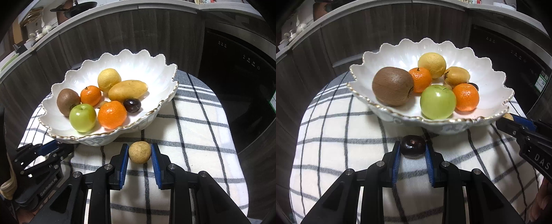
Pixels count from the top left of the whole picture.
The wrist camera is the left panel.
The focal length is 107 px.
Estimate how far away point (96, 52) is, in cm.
59.8
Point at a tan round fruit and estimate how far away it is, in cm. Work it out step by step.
Location: (139, 152)
Edge pixels: (139, 140), (139, 164)
Apparent size = 164 - 140 = 24 px
Actual size ≈ 2.5 cm
Distance = focal length · actual size / apparent size = 107 · 2.5 / 24 = 11.1 cm
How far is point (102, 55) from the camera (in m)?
0.267
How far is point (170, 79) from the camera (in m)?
0.163
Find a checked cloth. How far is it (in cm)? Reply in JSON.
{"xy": [198, 137], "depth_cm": 15.3}
